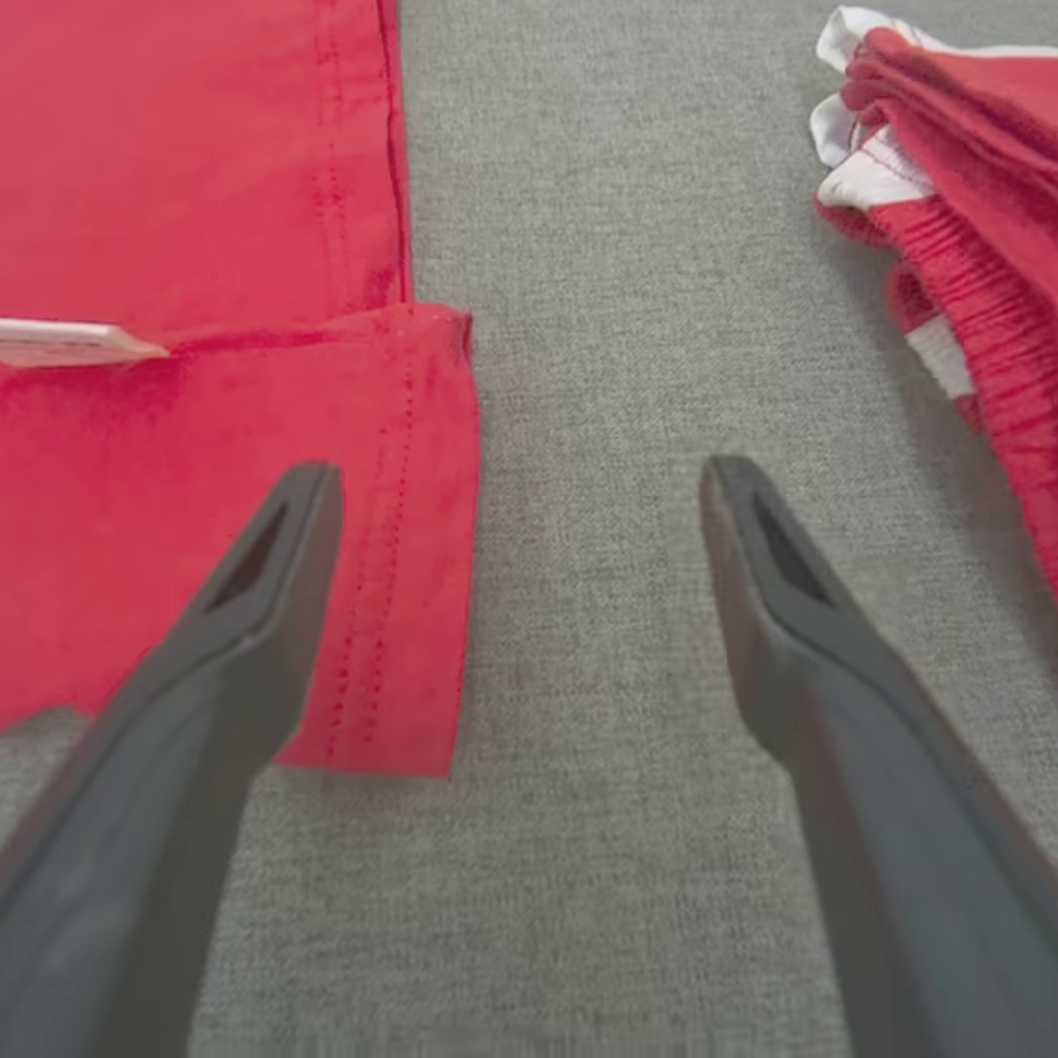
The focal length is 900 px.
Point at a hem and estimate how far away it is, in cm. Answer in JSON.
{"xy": [402, 524], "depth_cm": 15.5}
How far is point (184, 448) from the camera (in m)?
0.16
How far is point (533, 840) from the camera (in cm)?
13.8
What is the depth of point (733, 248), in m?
0.20
